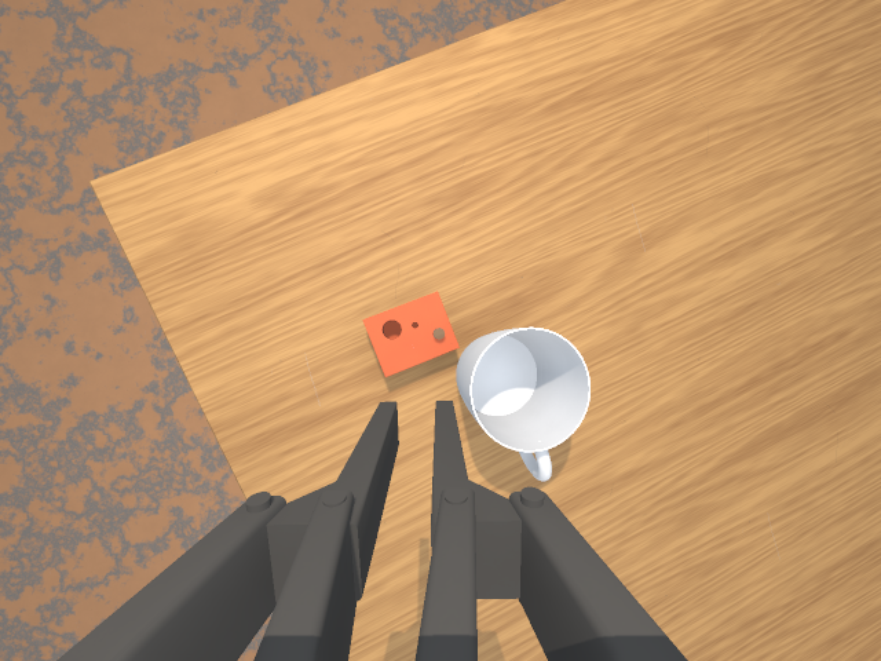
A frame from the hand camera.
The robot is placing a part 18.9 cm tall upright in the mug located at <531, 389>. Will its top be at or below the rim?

no

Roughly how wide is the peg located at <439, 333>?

1.0 cm

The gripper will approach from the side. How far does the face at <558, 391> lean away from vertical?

2 deg

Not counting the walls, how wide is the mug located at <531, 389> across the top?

8.4 cm

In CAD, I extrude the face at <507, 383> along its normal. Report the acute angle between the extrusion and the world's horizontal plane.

90 deg

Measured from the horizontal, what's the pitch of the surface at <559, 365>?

88 deg

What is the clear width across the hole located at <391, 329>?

1.6 cm

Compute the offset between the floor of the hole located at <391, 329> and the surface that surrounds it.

2.4 cm

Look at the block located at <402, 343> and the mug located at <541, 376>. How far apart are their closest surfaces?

0.7 cm

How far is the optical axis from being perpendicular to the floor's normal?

84 deg

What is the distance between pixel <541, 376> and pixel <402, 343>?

13.3 cm

